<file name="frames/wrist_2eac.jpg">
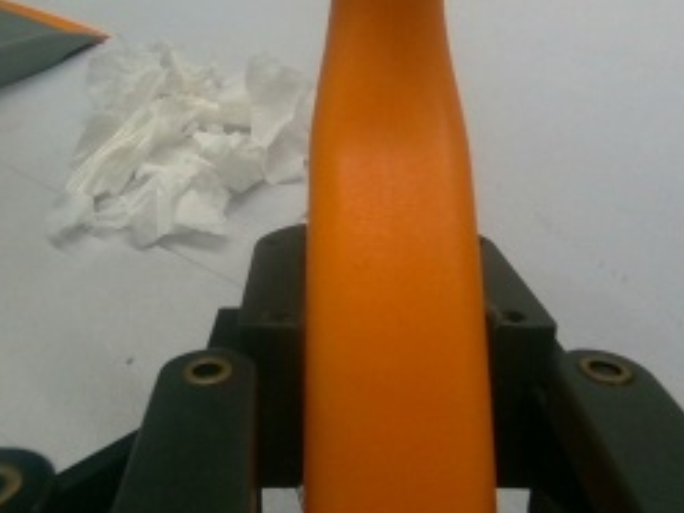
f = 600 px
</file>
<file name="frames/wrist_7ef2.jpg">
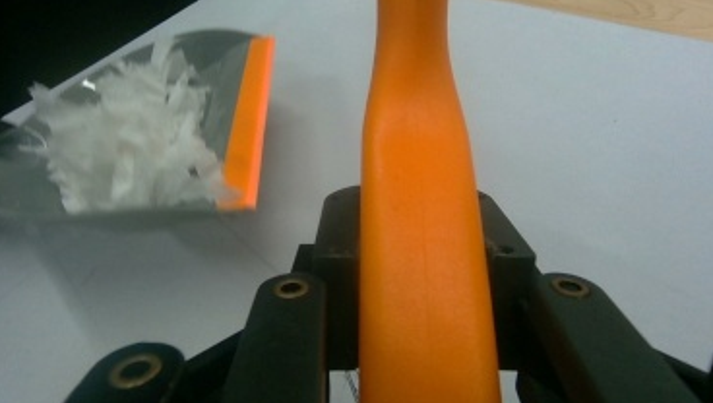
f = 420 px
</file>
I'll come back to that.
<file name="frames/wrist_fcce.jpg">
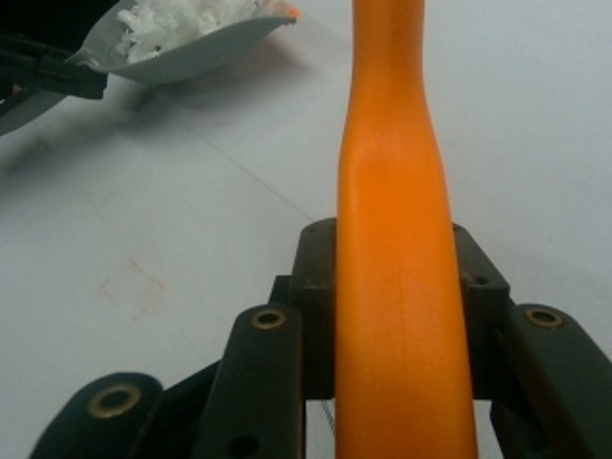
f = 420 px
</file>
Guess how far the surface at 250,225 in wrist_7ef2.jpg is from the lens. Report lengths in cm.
about 26.7 cm
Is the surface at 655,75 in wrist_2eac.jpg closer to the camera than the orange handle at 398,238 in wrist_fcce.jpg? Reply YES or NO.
NO
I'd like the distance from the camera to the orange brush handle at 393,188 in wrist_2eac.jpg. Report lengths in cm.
about 8.0 cm
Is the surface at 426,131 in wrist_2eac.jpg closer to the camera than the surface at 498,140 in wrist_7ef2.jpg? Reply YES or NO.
YES
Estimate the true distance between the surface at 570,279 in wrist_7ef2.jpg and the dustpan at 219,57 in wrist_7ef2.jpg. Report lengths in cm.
about 28.2 cm
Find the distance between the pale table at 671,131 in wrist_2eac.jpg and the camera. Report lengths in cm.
about 26.9 cm
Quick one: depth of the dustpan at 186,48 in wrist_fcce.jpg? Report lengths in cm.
about 30.8 cm
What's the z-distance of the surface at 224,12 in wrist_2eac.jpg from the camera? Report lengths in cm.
about 40.7 cm
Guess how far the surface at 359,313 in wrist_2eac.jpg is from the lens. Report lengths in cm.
about 7.4 cm
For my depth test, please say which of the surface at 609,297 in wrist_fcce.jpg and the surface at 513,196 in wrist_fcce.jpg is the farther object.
the surface at 513,196 in wrist_fcce.jpg
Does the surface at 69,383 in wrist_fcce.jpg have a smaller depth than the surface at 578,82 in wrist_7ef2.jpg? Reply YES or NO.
YES
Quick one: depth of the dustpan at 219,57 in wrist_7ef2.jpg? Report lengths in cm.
about 29.4 cm
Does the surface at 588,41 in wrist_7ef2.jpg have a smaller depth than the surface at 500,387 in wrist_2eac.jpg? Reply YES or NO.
NO
